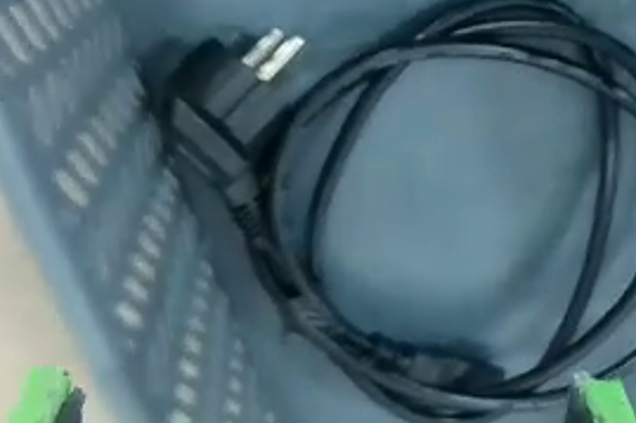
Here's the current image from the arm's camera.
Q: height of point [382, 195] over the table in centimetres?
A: 0.0 cm.
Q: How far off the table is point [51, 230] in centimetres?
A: 12.4 cm.
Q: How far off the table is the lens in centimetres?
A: 28.6 cm.
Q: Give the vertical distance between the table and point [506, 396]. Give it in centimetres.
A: 3.2 cm.
